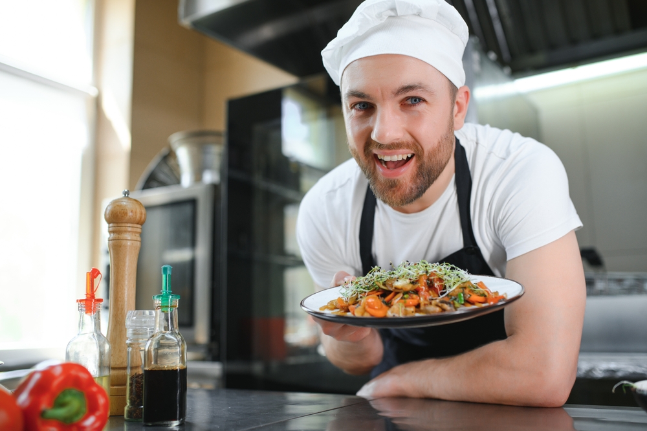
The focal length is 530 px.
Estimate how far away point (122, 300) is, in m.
0.862
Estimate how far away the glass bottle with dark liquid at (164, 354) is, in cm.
74.9
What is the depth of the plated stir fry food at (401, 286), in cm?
89.8
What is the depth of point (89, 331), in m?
0.798
